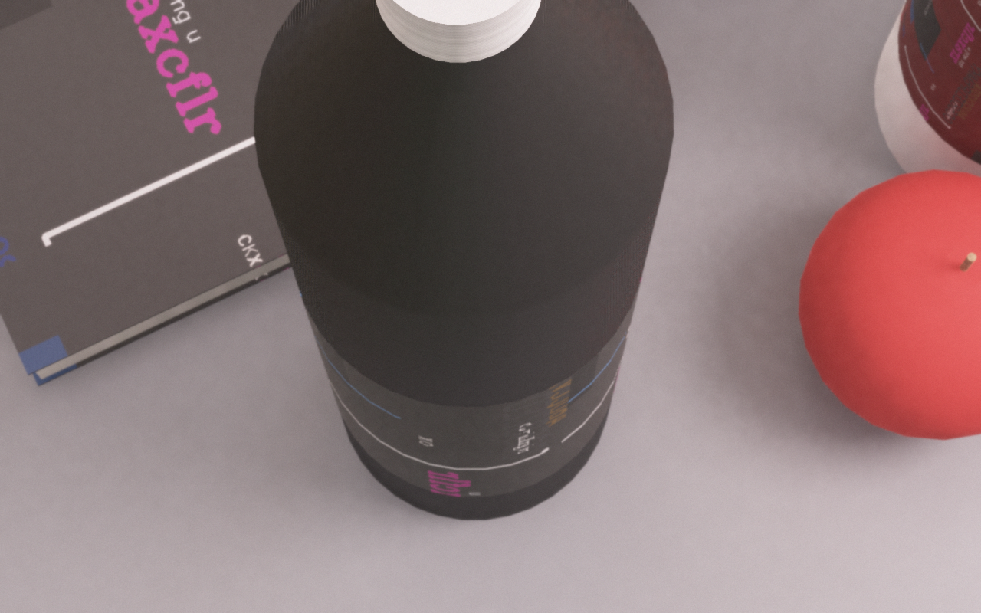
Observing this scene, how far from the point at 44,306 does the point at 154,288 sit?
3.5cm

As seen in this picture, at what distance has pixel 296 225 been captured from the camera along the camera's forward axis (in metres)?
0.399

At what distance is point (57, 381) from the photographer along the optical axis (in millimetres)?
632

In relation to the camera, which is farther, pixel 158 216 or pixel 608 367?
pixel 158 216

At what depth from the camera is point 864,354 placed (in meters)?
0.572

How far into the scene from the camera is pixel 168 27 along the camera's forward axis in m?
0.650

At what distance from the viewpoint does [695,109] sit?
25.93 inches

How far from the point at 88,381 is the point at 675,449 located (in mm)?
191

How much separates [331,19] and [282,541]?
27.5 centimetres

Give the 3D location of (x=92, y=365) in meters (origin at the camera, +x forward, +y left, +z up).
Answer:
(0.634, 0.129, -0.019)

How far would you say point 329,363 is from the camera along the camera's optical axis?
0.507 m

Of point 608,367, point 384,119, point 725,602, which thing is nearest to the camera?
point 384,119

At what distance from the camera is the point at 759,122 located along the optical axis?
65.7 centimetres

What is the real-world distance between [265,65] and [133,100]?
24.4 cm

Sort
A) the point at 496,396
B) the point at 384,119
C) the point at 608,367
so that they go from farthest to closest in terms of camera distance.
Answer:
the point at 608,367 → the point at 496,396 → the point at 384,119

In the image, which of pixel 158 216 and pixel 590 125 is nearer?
pixel 590 125

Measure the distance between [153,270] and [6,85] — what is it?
8.2 centimetres

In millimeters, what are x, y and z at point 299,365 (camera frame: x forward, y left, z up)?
(634, 62, -19)

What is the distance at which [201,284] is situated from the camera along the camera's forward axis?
62.5 cm

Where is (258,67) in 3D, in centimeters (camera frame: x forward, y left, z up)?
(64.6, 7.7, 7.9)

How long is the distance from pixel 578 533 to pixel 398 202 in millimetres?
263

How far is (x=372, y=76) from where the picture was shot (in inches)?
14.22

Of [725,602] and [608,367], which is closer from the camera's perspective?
[608,367]
